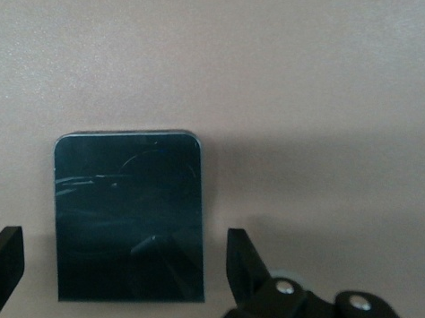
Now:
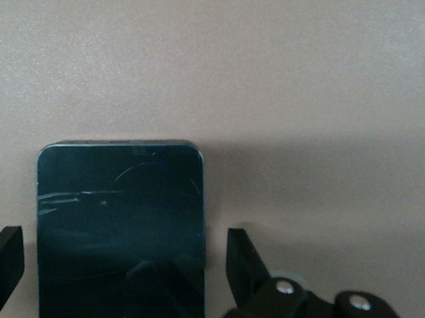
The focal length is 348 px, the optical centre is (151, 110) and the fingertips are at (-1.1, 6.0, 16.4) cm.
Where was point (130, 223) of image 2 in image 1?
[136, 202]
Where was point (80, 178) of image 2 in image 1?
[92, 164]
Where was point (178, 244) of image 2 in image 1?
[178, 220]
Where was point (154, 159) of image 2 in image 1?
[157, 148]
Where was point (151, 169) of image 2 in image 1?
[154, 156]
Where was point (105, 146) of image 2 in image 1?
[113, 135]
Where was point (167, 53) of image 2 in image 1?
[167, 52]
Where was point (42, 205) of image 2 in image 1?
[62, 186]
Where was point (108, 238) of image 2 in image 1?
[117, 216]
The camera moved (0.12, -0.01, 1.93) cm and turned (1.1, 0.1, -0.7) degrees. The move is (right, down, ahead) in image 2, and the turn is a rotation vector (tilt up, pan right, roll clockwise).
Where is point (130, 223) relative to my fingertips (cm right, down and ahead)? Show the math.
Match in image 1: (136, 202)
Lens distortion: small
Without the rotation = (136, 202) rotated by (-1.1, -0.1, 0.7) degrees = (134, 209)
Disparity in y = 209 - 223 = -14 px
Pixels from centre = 209 - 110 = 99 px
Depth = (focal length * move down - pixels from centre * move ahead) / disparity = (348 * (-0.01) - 99 * 1.93) / (-14) = (-3.48 - 191.07) / (-14) = -194.55 / (-14) = 13.9 cm
Right of the camera = (x - centre x) * depth / focal length = (130 - 151) * 13.9 / 348 = -0.8 cm
Down from the camera = (y - centre y) * depth / focal length = (223 - 110) * 13.9 / 348 = 4.5 cm
From the fingertips = (right, down, depth) - fingertips = (-0.8, 4.5, 13.9) - (-1.1, 6.0, 16.4) = (0.3, -1.5, -2.5) cm
Would the fingertips close on that exact spot? maybe
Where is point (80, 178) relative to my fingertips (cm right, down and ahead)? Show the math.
Match in image 1: (92, 164)
Lens distortion: small, but there's too little parallax to triangulate reliably
Estimated depth ≈ 14.8 cm
Right of the camera = (x - centre x) * depth / focal length = (80 - 151) * 14.8 / 348 = -3.0 cm
Down from the camera = (y - centre y) * depth / focal length = (178 - 110) * 14.8 / 348 = 2.9 cm
From the fingertips = (right, down, depth) - fingertips = (-3.0, 2.9, 14.8) - (-1.1, 6.0, 16.4) = (-1.9, -3.1, -1.6) cm
Would the fingertips close on that exact spot? no
